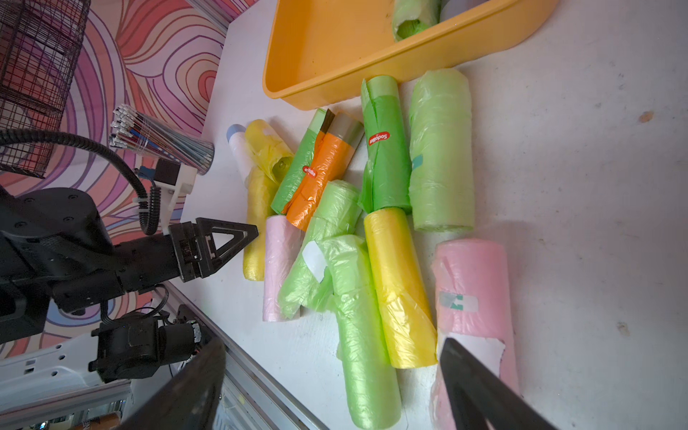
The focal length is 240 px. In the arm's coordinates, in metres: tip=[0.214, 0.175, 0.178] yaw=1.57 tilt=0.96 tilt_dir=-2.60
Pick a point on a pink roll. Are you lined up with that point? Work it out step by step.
Pink roll: pixel (469, 264)
Where the gripper would land if it went straight down: (434, 324)
Error right in the image ≈ 0.036 m
Error up in the image ≈ 0.042 m
Image right, in the arm's axes = (cos(yaw), sin(yaw)) = (cos(1.57), sin(1.57)) = (0.001, 1.000)
Image up, in the arm's axes = (-sin(yaw), cos(yaw)) = (-1.000, 0.001)
Move = error right × image right + error up × image up = 0.036 × (0.001, 1.000) + 0.042 × (-1.000, 0.001) = (-0.042, 0.036) m
New position = tip + move = (0.214, 0.175) + (-0.042, 0.036) = (0.172, 0.211) m
Distance to move = √((-0.042)² + 0.036²) = 0.055 m
Lined up (within 0.02 m)? 0.055 ≥ 0.02, so no
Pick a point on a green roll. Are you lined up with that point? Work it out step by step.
Green roll: pixel (440, 187)
Where the gripper would land if it went straight down: (434, 324)
Error right in the image ≈ 0.024 m
Error up in the image ≈ 0.104 m
Image right, in the arm's axes = (cos(yaw), sin(yaw)) = (cos(1.57), sin(1.57)) = (0.001, 1.000)
Image up, in the arm's axes = (-sin(yaw), cos(yaw)) = (-1.000, 0.001)
Move = error right × image right + error up × image up = 0.024 × (0.001, 1.000) + 0.104 × (-1.000, 0.001) = (-0.104, 0.024) m
New position = tip + move = (0.214, 0.175) + (-0.104, 0.024) = (0.110, 0.199) m
Distance to move = √((-0.104)² + 0.024²) = 0.107 m
Lined up (within 0.02 m)? 0.107 ≥ 0.02, so no
